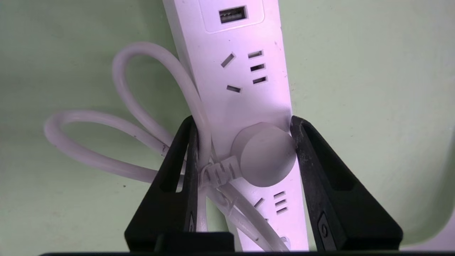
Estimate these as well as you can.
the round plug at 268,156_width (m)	0.034
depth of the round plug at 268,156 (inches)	5.1
